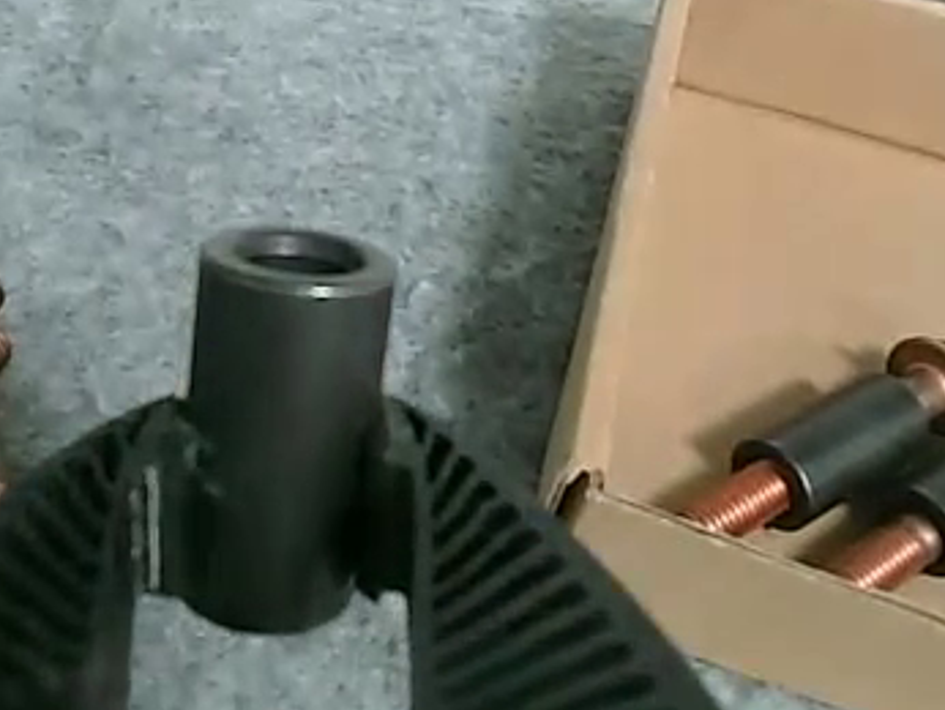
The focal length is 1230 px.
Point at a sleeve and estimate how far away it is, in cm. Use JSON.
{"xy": [285, 419], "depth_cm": 12.2}
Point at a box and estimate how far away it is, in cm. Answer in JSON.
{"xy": [908, 66], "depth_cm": 28.7}
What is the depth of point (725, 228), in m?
0.275
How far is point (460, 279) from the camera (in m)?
0.257
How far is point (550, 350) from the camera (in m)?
0.247
